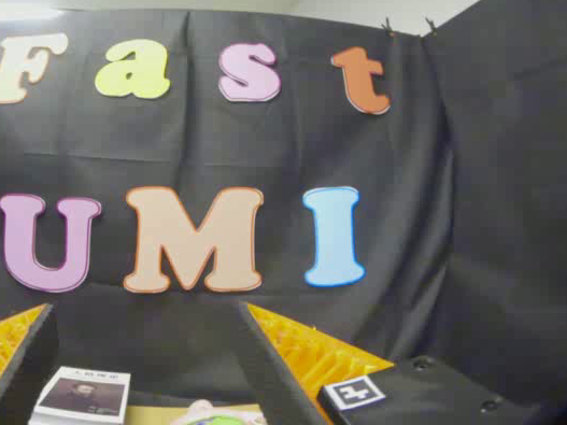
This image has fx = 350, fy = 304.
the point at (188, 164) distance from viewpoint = 98.6 centimeters
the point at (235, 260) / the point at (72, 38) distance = 108.8 centimeters
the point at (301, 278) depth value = 98.1 centimeters
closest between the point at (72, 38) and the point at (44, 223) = The point at (44, 223)
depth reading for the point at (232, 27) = 113.2 centimeters
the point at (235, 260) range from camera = 94.6 centimeters
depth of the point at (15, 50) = 90.0 centimeters
